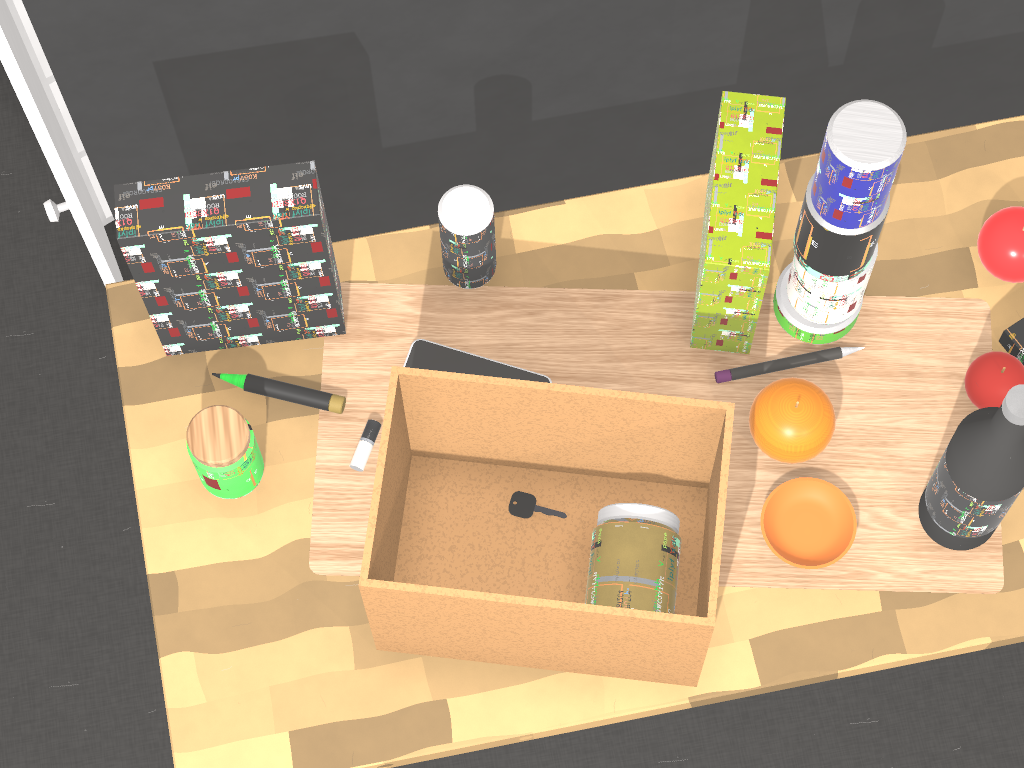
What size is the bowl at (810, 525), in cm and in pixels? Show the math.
Actual span ~ 8.9 cm
Edge pixels: (774, 489), (841, 556)
Apparent span = sqrt((841 - 774)**2 + (556 - 489)**2) = 95 px
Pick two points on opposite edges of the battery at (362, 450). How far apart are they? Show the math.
Actual span ~ 5.1 cm
Edge pixels: (355, 469), (375, 421)
Apparent span = sqrt((375 - 355)**2 + (469 - 421)**2) = 52 px
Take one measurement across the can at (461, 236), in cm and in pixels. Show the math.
Actual span ~ 5.1 cm
Edge pixels: (440, 238), (494, 235)
Apparent span = sqrt((494 - 440)**2 + (238 - 235)**2) = 54 px
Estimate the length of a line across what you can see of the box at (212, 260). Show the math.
Actual span ~ 18.2 cm
Edge pixels: (131, 271), (332, 246)
Apparent span = sqrt((332 - 131)**2 + (271 - 246)**2) = 203 px
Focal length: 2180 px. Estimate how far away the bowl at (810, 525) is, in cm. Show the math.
Depth = focal length * actual span / apparent span = 2180 * 8.9 / 95 = 204.2 cm
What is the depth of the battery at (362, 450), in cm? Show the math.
Depth = focal length * actual span / apparent span = 2180 * 5.1 / 52 = 213.8 cm
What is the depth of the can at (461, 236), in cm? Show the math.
Depth = focal length * actual span / apparent span = 2180 * 5.1 / 54 = 205.9 cm
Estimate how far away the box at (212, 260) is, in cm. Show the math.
Depth = focal length * actual span / apparent span = 2180 * 18.2 / 203 = 195.4 cm
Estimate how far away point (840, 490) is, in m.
2.065
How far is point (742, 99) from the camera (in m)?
2.008
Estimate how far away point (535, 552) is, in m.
2.062
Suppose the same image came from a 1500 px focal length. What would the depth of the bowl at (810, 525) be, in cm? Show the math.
Depth = focal length * actual span / apparent span = 1500 * 8.9 / 95 = 140.5 cm
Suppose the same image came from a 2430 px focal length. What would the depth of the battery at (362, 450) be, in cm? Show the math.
Depth = focal length * actual span / apparent span = 2430 * 5.1 / 52 = 238.3 cm
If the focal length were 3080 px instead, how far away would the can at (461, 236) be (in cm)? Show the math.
Depth = focal length * actual span / apparent span = 3080 * 5.1 / 54 = 290.9 cm
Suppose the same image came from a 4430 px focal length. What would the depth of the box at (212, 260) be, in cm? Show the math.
Depth = focal length * actual span / apparent span = 4430 * 18.2 / 203 = 397.2 cm
